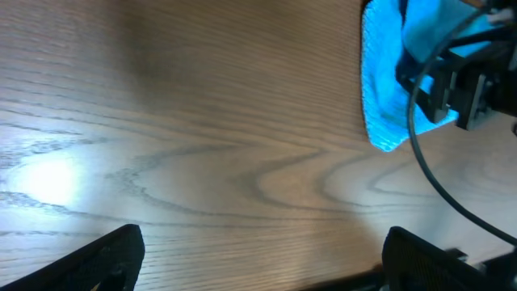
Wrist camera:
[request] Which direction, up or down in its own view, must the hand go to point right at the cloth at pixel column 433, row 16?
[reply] Up.
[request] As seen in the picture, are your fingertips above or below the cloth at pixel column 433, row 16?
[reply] Below.
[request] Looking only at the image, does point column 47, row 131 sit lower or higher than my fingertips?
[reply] Higher.
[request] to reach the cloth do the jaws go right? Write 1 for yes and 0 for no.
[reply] 1
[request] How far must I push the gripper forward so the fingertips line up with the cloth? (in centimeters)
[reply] 28.0 centimeters.
